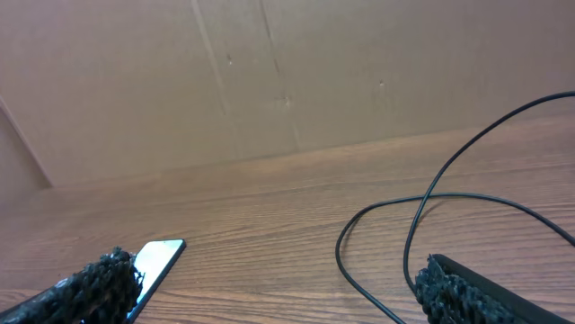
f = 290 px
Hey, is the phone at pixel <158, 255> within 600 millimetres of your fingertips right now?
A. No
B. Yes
B. Yes

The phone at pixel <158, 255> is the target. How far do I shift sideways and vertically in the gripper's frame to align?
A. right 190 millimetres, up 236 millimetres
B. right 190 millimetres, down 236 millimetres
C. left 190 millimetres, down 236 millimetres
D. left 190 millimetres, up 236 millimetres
C. left 190 millimetres, down 236 millimetres

